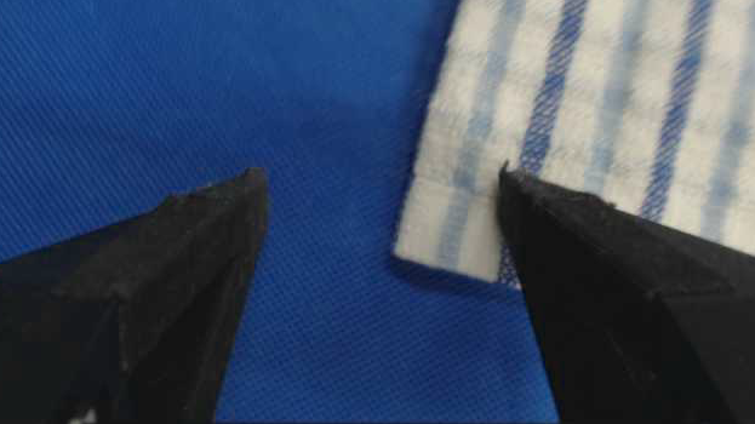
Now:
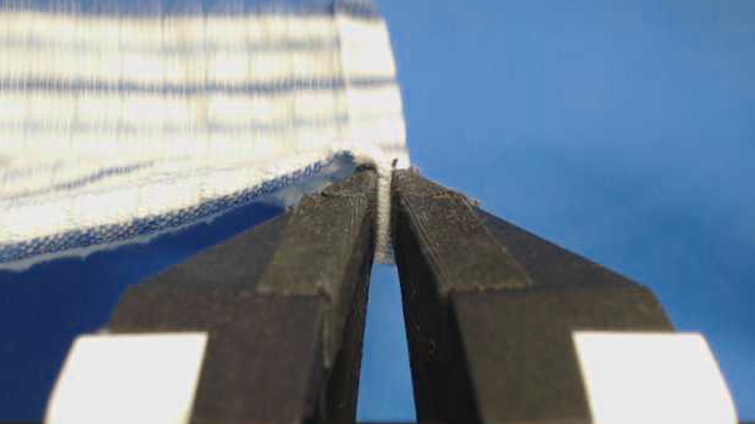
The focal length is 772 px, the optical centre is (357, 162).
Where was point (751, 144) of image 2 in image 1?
out of view
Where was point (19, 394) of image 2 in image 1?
out of view
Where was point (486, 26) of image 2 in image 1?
out of view
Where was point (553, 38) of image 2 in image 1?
out of view
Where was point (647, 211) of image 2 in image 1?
out of view
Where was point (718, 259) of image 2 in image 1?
out of view
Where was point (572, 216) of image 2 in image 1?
out of view
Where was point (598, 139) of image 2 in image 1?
out of view
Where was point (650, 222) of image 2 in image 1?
out of view
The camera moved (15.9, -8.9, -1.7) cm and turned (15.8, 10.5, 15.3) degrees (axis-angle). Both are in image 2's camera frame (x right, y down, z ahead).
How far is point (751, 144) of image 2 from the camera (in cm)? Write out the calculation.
In image 1: out of view, so can't triangulate
Depth ~ 29.5 cm
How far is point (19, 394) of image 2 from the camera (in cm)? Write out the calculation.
In image 1: out of view, so can't triangulate
Depth ~ 22.4 cm
